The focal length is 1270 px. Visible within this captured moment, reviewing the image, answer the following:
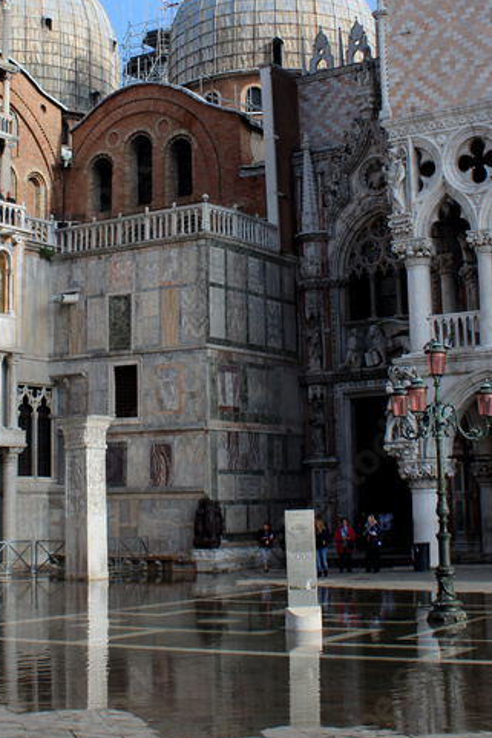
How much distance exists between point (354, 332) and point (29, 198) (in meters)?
10.8

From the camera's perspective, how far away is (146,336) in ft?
95.4

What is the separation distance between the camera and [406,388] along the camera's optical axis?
1836 cm

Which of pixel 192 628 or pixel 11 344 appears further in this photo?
pixel 11 344

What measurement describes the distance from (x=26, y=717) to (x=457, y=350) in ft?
57.6

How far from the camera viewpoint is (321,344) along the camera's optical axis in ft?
105

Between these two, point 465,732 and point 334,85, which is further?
point 334,85

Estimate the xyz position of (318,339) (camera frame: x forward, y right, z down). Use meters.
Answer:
(31.92, 1.79, -0.74)

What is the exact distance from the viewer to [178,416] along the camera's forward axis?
2833 cm

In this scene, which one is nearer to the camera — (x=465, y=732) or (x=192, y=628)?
(x=465, y=732)

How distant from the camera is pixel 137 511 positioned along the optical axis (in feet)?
94.5

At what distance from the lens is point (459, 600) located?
17114 mm

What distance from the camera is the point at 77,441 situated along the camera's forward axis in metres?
22.7

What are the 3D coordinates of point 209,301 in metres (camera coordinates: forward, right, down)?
(28.40, -0.82, -1.51)

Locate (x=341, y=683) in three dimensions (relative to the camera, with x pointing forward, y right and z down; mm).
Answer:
(10753, 772, 2559)

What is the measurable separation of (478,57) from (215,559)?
38.3ft

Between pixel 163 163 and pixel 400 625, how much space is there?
2196 cm

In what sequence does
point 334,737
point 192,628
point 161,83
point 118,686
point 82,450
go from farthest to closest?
point 161,83 > point 82,450 > point 192,628 > point 118,686 > point 334,737

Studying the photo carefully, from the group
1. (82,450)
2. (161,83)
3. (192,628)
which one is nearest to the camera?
(192,628)

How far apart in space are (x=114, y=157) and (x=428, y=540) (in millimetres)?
15891

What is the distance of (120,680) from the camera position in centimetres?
1113

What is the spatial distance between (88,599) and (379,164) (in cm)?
1566

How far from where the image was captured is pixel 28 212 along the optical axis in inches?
1329
